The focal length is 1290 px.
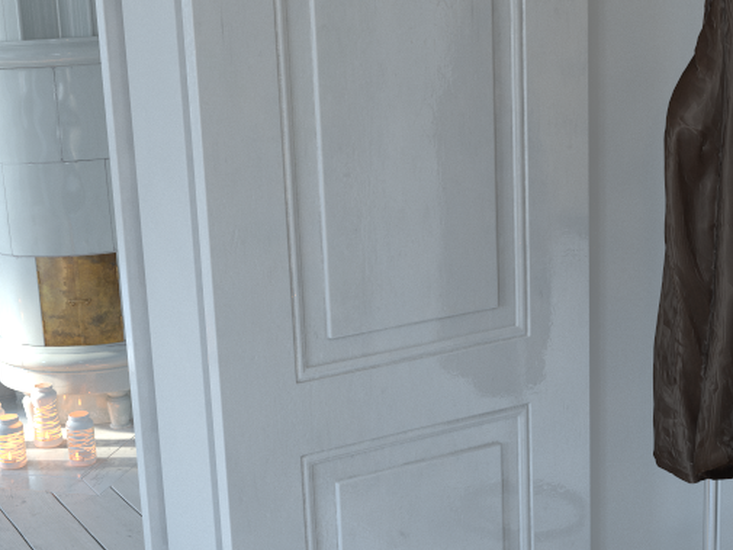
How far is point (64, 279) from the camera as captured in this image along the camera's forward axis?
4299 mm

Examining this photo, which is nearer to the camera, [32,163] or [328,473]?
[328,473]

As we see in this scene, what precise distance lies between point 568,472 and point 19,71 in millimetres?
2663

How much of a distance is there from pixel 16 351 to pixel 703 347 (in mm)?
3064

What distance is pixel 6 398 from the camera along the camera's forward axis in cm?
483

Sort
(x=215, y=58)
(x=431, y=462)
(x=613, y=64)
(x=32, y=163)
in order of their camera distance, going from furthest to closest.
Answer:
(x=32, y=163), (x=613, y=64), (x=431, y=462), (x=215, y=58)

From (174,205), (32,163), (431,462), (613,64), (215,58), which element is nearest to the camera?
(215,58)

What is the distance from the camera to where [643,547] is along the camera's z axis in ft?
7.90

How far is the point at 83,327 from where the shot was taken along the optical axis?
14.2ft

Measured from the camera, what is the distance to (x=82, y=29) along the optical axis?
427 centimetres

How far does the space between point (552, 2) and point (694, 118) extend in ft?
1.14

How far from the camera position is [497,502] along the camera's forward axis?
2103 millimetres

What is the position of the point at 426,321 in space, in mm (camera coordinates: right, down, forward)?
(91, 72, 1983)

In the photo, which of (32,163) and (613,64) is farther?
(32,163)

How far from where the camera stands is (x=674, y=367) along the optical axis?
6.15 feet

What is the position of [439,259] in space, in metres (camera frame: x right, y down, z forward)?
(0.11, -0.02, 1.97)

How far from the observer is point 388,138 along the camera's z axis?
6.19 ft

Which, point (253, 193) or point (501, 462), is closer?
point (253, 193)

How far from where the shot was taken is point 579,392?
2.15 meters

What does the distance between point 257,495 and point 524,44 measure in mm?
792

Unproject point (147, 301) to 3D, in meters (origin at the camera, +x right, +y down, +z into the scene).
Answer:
(-0.36, 0.04, 2.12)

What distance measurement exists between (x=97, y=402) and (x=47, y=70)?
1167 millimetres

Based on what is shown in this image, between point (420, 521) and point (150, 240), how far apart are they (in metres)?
0.61
